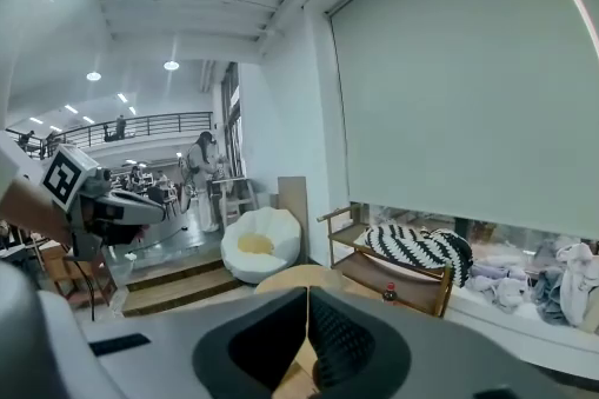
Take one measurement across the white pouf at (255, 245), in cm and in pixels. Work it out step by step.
Physical span ≈ 86.4 cm
Edge pixels: (224, 263), (298, 222)
Apparent span = √((298 - 224)² + (263 - 222)²) = 85 px
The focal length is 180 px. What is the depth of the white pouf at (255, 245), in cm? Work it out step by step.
Depth = focal length · physical span / apparent span = 180 · 86.4 / 85 = 183.0 cm
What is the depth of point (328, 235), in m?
1.080
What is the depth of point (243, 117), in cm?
313.7
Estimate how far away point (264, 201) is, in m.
2.507
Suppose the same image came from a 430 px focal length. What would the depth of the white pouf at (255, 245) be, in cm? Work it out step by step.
Depth = focal length · physical span / apparent span = 430 · 86.4 / 85 = 437.1 cm
